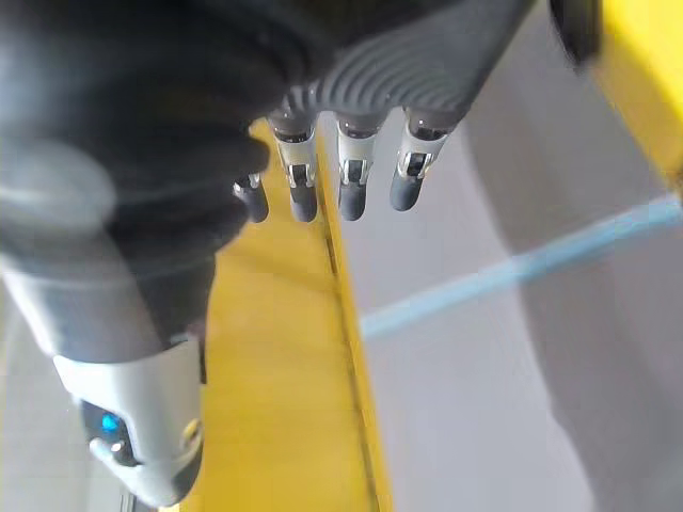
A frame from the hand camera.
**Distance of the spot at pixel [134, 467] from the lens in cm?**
7.3

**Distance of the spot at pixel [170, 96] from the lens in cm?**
4.4

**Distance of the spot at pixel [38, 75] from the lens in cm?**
3.8

